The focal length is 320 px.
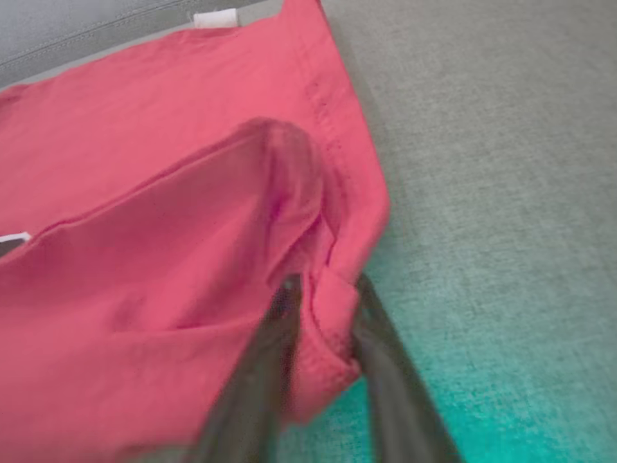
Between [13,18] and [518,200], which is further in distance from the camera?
[13,18]

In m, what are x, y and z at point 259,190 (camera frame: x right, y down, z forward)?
(-0.015, -0.012, 0.099)

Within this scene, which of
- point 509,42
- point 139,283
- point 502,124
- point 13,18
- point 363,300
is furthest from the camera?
point 13,18

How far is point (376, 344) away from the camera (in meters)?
0.068

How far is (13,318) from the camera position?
0.108 m

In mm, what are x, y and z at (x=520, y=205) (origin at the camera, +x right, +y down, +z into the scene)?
(74, -9, 107)

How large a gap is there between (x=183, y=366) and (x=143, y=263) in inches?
1.51

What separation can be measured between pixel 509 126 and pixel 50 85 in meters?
0.255

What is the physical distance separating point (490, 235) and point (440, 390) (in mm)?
53

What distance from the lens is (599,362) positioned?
8.0cm

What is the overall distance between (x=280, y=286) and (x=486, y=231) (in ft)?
0.233

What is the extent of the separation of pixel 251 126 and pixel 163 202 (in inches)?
1.40

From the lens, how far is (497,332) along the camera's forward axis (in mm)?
88

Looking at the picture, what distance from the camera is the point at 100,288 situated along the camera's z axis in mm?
108

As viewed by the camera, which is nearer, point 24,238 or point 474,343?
point 474,343

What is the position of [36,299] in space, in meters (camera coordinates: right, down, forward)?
(-0.095, 0.024, 0.109)

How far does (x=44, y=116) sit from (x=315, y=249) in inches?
7.35

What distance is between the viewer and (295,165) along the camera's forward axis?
0.097m

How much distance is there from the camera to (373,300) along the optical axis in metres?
0.082

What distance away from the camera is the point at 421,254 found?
0.341 ft

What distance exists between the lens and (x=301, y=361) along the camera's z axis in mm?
77

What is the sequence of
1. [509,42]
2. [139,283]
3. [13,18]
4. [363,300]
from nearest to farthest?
[363,300], [139,283], [509,42], [13,18]

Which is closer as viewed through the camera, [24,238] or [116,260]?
[116,260]
